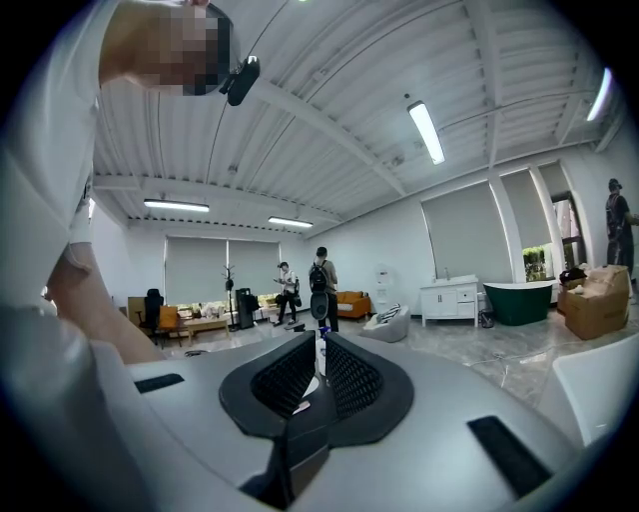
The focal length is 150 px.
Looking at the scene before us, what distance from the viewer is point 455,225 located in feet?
7.799

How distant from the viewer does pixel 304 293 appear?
5.211 meters

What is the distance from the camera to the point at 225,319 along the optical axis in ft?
9.444

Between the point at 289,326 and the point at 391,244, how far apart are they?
3.222 metres

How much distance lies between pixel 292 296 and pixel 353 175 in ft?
10.543

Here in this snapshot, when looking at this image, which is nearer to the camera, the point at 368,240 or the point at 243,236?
the point at 368,240

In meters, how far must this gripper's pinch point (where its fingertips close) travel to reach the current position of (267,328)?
3.965

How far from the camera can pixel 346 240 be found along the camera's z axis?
4285 mm

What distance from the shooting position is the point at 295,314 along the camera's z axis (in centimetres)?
399.6

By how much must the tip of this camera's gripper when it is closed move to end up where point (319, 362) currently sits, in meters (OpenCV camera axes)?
(0.004, 0.344, 0.388)

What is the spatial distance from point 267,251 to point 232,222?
1403mm

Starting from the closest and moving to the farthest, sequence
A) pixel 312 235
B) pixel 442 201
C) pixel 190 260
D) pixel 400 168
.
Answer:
pixel 400 168 < pixel 442 201 < pixel 190 260 < pixel 312 235

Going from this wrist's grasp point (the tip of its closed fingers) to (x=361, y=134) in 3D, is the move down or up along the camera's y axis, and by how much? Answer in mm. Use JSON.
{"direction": "up", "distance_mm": 1639}

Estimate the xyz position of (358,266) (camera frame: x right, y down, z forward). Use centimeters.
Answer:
(102.5, 27.5, 396.8)

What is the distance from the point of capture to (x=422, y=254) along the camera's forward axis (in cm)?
284.9

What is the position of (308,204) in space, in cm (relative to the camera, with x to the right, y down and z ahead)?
(-30.4, -122.6, 344.5)

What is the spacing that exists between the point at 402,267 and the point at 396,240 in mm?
639

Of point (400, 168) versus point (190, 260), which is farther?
point (190, 260)

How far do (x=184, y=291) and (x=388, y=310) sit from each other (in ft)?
15.725

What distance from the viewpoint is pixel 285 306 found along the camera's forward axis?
3949 mm

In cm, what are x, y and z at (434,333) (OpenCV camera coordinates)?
(183.0, 124.0, 191.9)

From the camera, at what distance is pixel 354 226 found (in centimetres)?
411.5

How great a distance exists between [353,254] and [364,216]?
3.538 feet

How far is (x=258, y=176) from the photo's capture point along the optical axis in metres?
2.217

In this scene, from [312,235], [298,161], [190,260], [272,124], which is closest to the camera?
[272,124]

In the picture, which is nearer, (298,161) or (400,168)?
(298,161)

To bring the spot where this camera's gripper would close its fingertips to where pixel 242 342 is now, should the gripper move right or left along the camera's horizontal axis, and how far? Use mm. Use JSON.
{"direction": "left", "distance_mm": 1554}
